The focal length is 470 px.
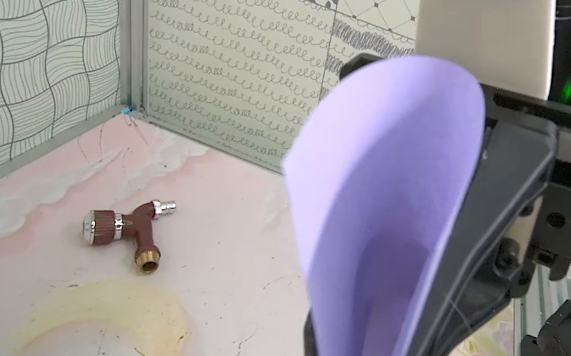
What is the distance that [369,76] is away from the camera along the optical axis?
0.094m

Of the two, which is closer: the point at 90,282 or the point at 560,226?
the point at 560,226

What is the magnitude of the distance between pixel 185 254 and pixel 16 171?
261mm

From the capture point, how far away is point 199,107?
3.040 feet

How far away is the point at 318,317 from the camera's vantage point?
0.255 feet

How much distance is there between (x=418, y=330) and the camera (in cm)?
11.0

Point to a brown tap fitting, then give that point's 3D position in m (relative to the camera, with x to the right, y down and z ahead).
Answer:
[131, 232], at (-0.178, 0.062, 0.655)

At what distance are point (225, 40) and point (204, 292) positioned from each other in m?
0.413

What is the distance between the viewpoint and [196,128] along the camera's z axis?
3.129ft

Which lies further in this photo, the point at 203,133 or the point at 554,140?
the point at 203,133

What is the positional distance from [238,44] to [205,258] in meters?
0.354

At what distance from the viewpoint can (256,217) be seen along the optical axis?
73.0cm

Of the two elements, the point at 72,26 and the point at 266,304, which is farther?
the point at 72,26

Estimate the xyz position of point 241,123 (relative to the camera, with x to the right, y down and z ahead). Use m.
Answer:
(-0.069, -0.095, 0.901)

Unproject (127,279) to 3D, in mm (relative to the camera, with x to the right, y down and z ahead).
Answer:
(-173, 109, 620)

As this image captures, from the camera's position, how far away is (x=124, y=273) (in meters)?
0.624

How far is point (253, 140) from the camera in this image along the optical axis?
2.985ft

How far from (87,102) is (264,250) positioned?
41.0 centimetres
